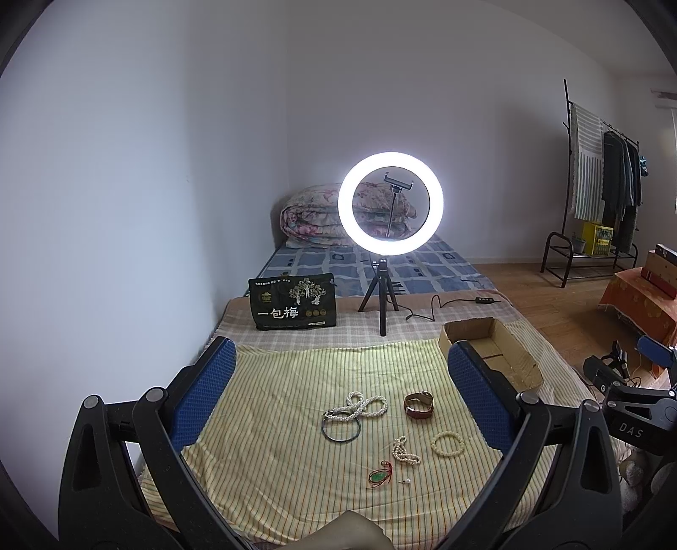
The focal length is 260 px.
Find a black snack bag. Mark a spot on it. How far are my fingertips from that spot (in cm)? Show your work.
Where the fingertips would meet: at (339, 335), depth ≈ 13.1 cm
Black snack bag: at (292, 303), depth ≈ 69.8 cm
Ahead = object depth - fingertip depth = 69.8 - 13.1 = 56.7 cm
Right of the fingertips ≈ -12.9 cm
Down from the fingertips ≈ 6.3 cm
Total distance = sqrt(ahead^2 + right^2 + down^2) = sqrt(56.7^2 + (-12.9)^2 + 6.3^2) = 58.5 cm
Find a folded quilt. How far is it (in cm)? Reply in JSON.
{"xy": [313, 220], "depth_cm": 137.7}
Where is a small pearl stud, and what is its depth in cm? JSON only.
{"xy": [407, 481], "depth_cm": 29.6}
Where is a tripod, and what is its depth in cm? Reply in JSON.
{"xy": [383, 287], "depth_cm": 69.8}
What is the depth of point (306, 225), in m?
1.38
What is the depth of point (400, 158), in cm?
54.8
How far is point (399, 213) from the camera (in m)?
1.36
